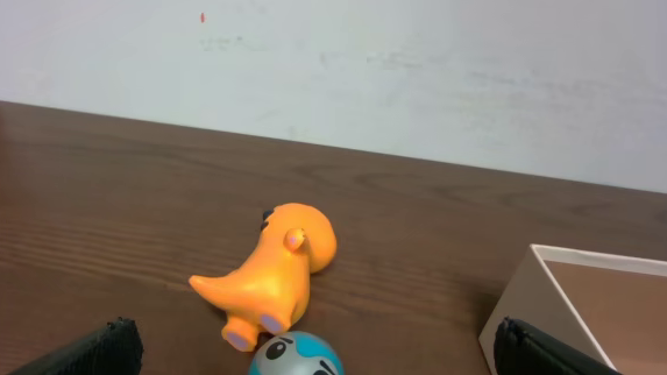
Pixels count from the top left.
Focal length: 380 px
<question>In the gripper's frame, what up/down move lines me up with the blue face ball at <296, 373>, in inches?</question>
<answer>down by 4.0 inches</answer>
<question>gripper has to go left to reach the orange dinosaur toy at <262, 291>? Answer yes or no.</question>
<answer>yes</answer>
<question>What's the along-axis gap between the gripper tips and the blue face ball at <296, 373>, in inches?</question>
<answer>2.9 inches</answer>
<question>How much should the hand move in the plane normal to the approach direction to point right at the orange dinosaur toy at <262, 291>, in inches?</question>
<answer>left by 1.3 inches and down by 3.7 inches</answer>
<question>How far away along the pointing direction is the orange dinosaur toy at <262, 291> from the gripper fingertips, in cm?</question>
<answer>13.4 centimeters</answer>
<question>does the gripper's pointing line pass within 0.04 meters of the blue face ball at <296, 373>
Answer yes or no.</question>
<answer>no</answer>
